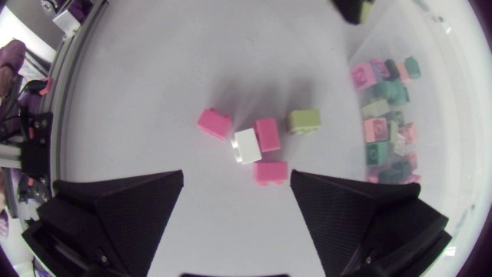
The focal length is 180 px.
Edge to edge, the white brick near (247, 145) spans 2.3 cm.
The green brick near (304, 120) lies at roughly 17.6 cm from the camera.
